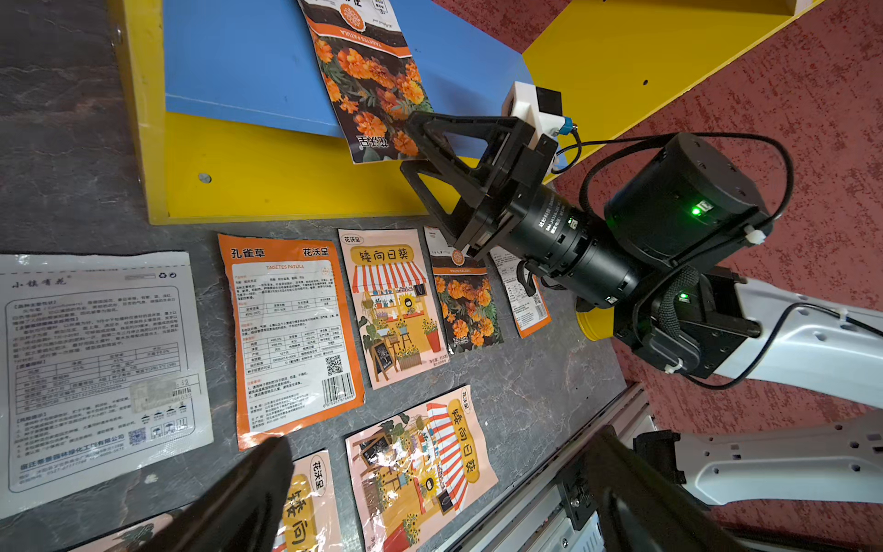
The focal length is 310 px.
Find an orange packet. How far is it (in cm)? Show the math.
Pixel: (299, 372)
Edge pixels: (284, 239), (302, 427)
Size in the image = √((302 - 284)² + (427 - 239)²) = 189 px
Actual size ≈ 16.9 cm
Distance from the camera = focal length · actual size / size in the image = 310 · 16.9 / 189 = 27.7 cm
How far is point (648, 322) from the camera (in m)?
0.220
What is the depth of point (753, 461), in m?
0.323
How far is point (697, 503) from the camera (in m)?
0.362
